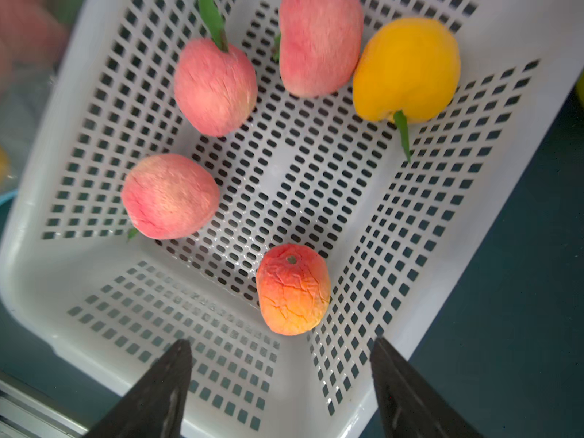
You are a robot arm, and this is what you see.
Operator: For the pink fruit at column 216, row 90 to end up at the white basket at column 318, row 181, does it shift right or left?
Robot: right
Operator: quick one: does the peach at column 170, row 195 move right or left to get to the white basket at column 318, row 181?
Robot: right
Operator: In the image, should the peach move up or down to reach the pink fruit at column 216, row 90?
Robot: up
Operator: Tell me whether the white basket at column 318, row 181 needs to go down or up in the image to reach the pink fruit at column 216, row 90.
Robot: up
